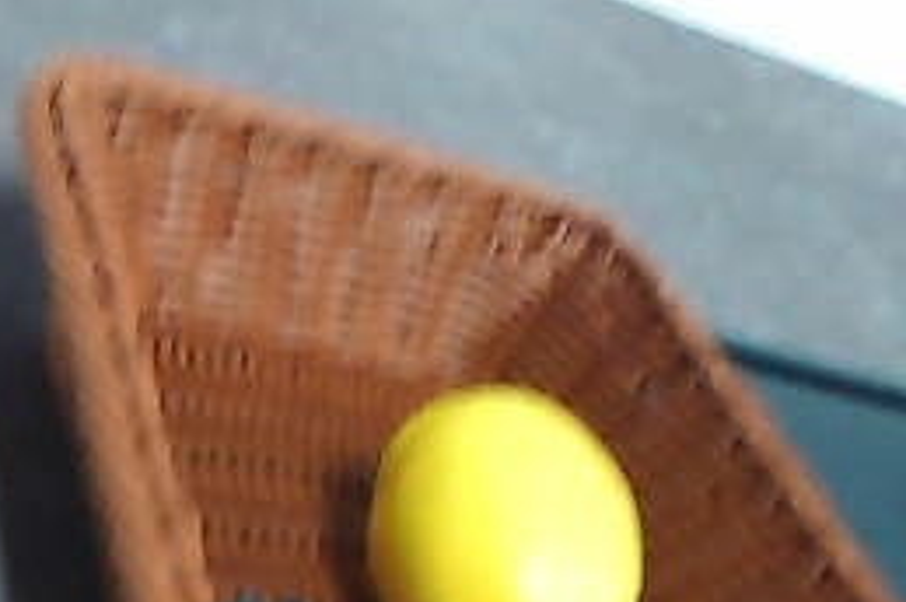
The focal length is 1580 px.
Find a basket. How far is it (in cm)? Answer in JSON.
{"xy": [281, 278], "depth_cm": 43.1}
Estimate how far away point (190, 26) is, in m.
0.599
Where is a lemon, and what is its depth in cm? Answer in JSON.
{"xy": [505, 526], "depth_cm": 32.4}
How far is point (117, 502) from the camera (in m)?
0.273
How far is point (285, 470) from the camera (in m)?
0.391
